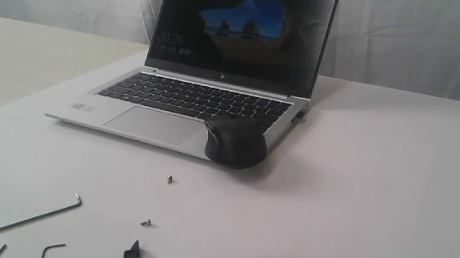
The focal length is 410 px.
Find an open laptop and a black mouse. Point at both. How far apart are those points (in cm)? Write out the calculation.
Open laptop: at (209, 92), depth ≈ 61.8 cm
Black mouse: at (235, 141), depth ≈ 44.0 cm
Offset in the image plane ≈ 10.6 cm
Depth offset = 61.8 - 44.0 = 17.8 cm
Distance = √(offset in the image plane² + depth offset²) = √(10.6² + 17.8²) = 20.7 cm
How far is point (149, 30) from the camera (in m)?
0.958
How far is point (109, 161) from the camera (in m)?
0.475
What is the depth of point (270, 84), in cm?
62.5
